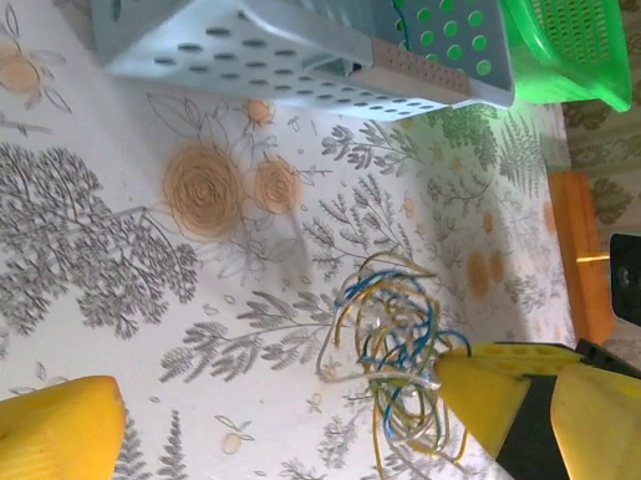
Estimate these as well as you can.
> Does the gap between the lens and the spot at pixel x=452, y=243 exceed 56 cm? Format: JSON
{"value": false}
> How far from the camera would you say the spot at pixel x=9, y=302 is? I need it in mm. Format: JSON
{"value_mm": 148}
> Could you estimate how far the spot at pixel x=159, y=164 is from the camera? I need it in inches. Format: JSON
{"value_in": 7.5}
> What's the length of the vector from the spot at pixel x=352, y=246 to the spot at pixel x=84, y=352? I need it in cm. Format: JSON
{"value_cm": 15.2}
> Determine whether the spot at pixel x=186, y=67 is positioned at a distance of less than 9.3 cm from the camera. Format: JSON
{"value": false}
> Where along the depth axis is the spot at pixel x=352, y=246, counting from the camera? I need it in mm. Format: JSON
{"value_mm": 275}
